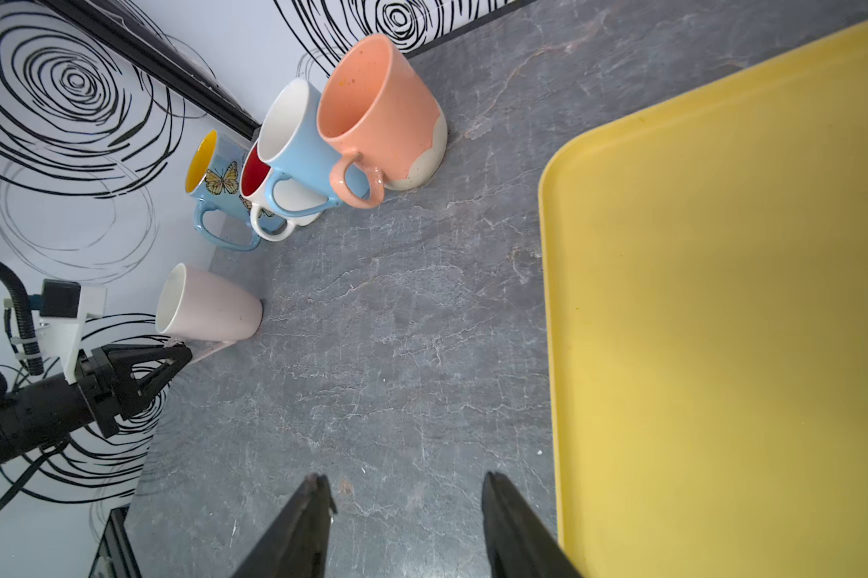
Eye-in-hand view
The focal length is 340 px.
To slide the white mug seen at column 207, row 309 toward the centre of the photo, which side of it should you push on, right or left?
Left.

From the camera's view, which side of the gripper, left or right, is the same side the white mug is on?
Left.

